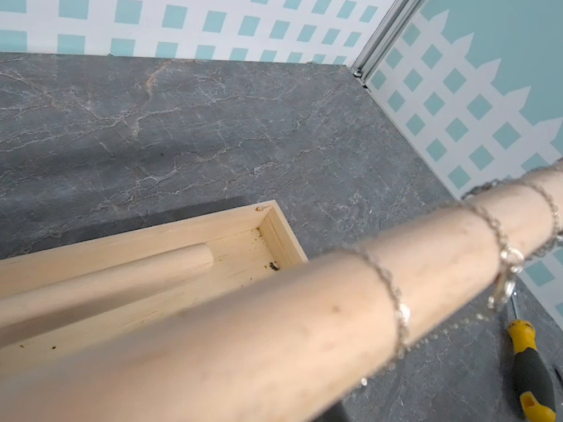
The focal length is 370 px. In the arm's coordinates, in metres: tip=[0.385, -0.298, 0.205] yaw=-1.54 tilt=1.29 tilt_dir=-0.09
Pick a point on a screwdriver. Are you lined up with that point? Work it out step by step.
Screwdriver: at (533, 374)
Where the gripper would land if lowered straight down: (258, 388)
Gap right in the image ≈ 0.383 m
Gap up in the image ≈ 0.109 m
Image right, in the arm's axes = (cos(yaw), sin(yaw)) = (cos(-1.54), sin(-1.54)) = (0.031, -1.000)
Image up, in the arm's axes = (-sin(yaw), cos(yaw)) = (1.000, 0.031)
Move = gap right * image right + gap up * image up = 0.383 * (0.031, -1.000) + 0.109 * (1.000, 0.031) = (0.121, -0.380) m
Target = tip + move = (0.385, -0.298) + (0.121, -0.380) = (0.506, -0.678) m
Distance to move = sqrt(0.121^2 + (-0.380)^2) = 0.399 m
Lined up (within 0.02 m)? 0.399 >= 0.02, so no
